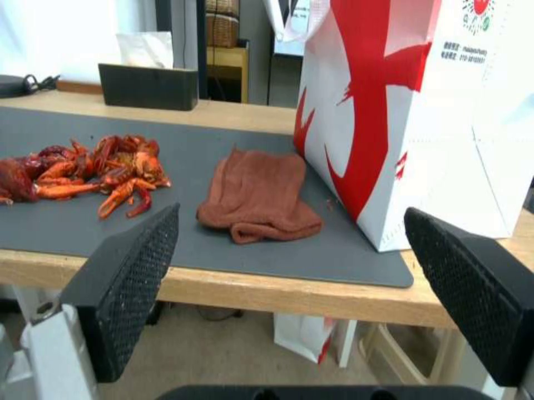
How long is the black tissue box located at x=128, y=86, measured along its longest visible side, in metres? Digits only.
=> 0.243
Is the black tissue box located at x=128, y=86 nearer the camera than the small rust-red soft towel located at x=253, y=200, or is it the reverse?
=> small rust-red soft towel
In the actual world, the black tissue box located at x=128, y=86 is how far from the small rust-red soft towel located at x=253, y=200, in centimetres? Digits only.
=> 55.6
